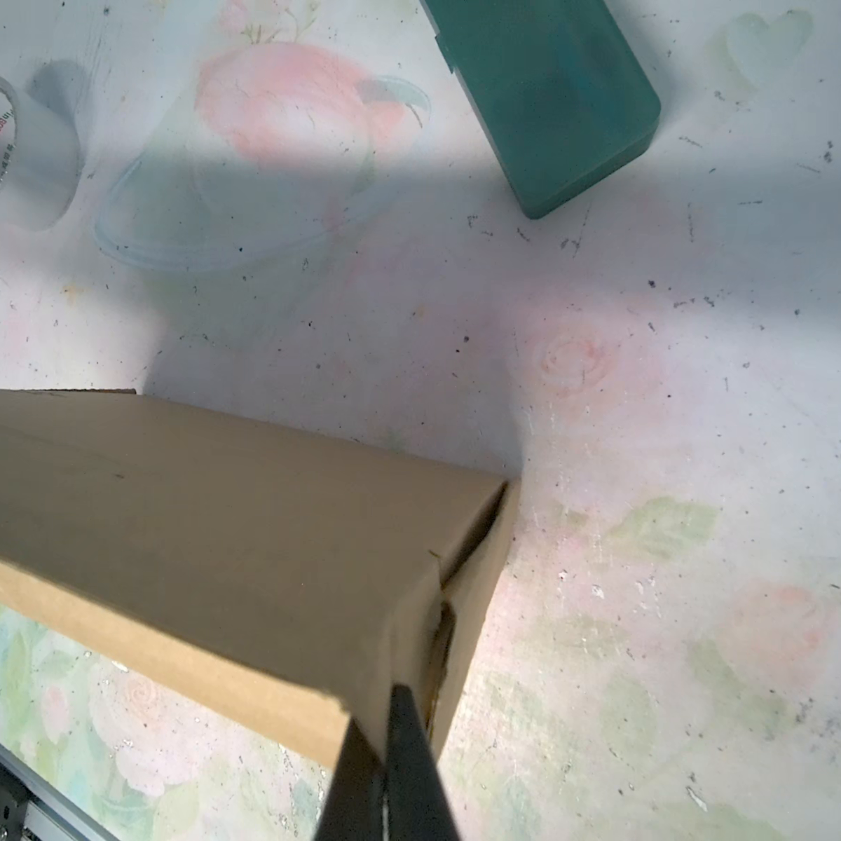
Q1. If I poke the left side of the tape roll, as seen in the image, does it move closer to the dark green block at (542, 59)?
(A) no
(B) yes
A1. B

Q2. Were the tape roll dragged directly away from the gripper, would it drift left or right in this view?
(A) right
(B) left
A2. B

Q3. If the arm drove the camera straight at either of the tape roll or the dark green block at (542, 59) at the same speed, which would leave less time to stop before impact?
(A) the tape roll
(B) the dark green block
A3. B

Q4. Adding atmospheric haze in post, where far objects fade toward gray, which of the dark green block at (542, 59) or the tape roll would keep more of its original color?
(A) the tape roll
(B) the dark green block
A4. B

